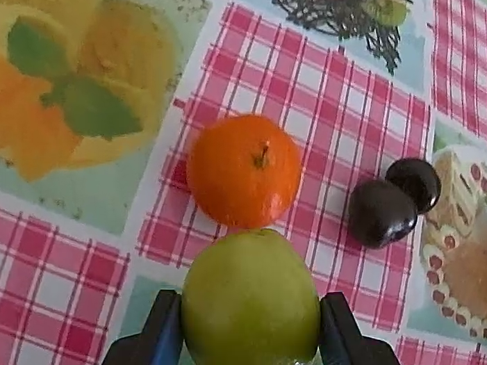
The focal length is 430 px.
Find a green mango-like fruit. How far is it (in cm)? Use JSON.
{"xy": [249, 319], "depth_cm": 10.1}
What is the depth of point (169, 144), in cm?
16.0
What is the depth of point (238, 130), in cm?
13.8
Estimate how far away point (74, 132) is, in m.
0.147
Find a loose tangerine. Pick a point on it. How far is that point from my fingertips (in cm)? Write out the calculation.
Where the fingertips would meet: at (245, 300), depth ≈ 13.1 cm
Loose tangerine: at (244, 169), depth ≈ 13.3 cm
Ahead = object depth − fingertip depth = 13.3 − 13.1 = 0.2 cm
Right of the fingertips ≈ 0.0 cm
Down from the fingertips ≈ -4.1 cm
Straight-line distance = √(ahead² + right² + down²) = √(0.2² + 0.0² + (-4.1)²) = 4.1 cm
